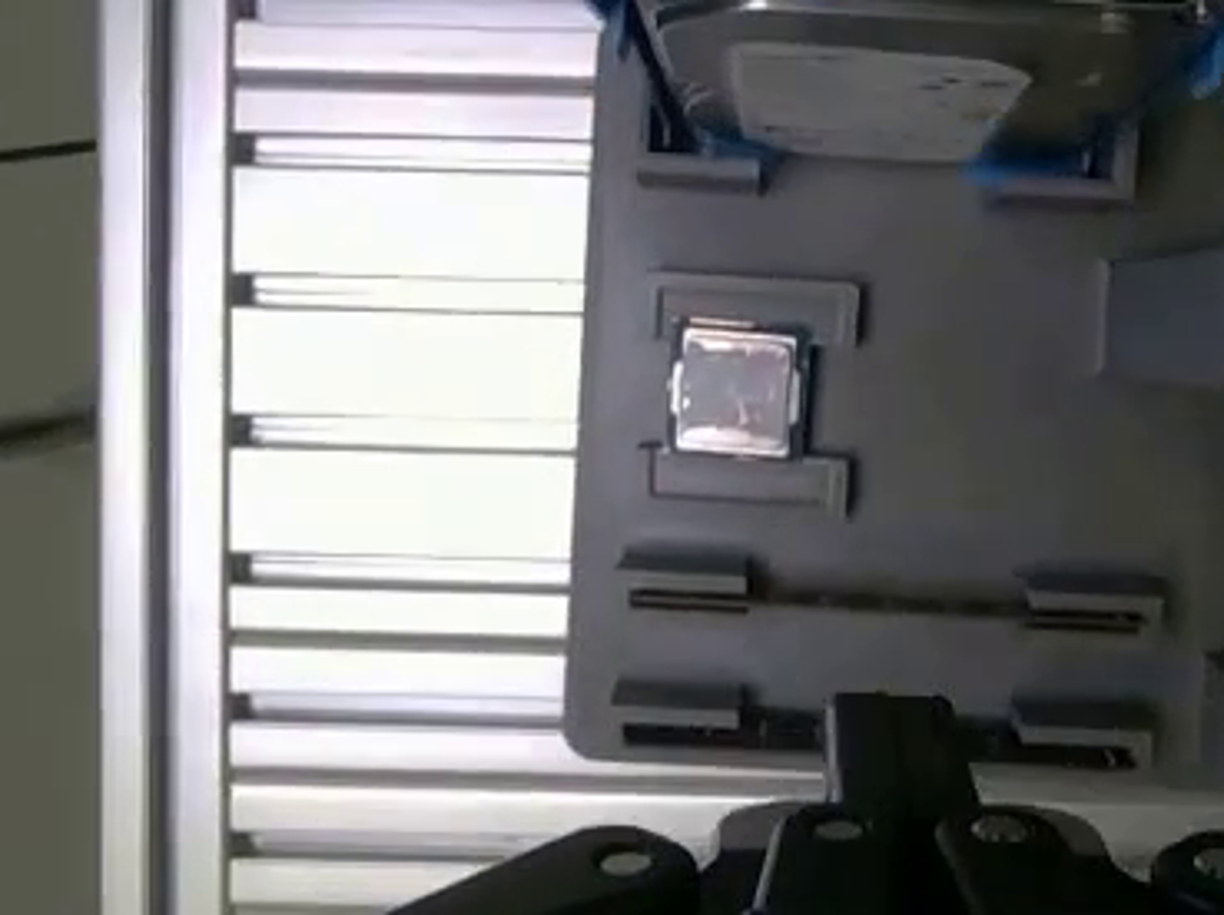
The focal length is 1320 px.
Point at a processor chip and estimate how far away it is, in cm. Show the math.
Location: (734, 372)
Opposite edges: (732, 457), (742, 324)
Span in the image = √((742 - 732)² + (457 - 324)²) = 133 px
Real span ≈ 3.5 cm
Distance from the camera = focal length × real span / span in the image = 1320 × 3.5 / 133 = 34.7 cm
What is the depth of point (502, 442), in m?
0.37
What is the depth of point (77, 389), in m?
1.17
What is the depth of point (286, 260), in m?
0.37
